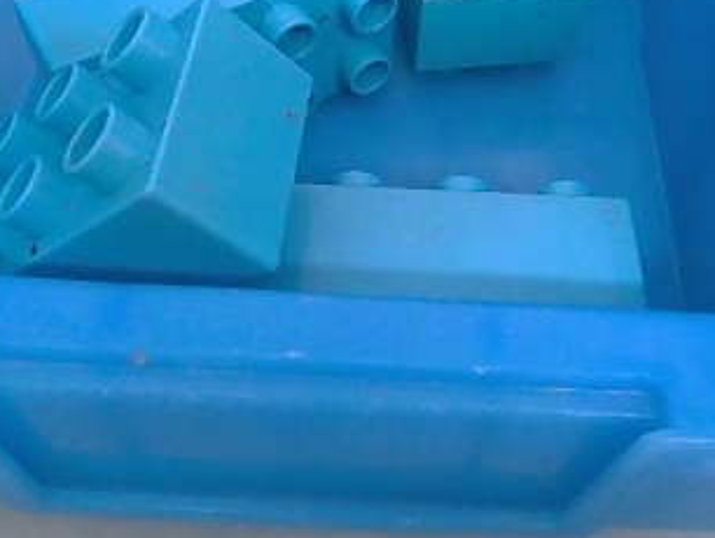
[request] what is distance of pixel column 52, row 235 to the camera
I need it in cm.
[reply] 10.8
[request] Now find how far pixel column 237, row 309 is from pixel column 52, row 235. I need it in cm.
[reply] 2.8
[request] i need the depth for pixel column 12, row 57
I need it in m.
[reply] 0.171
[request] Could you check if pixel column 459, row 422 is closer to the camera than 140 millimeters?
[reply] Yes
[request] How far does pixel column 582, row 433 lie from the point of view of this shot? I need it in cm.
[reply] 9.6
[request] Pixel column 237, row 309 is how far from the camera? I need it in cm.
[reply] 9.5
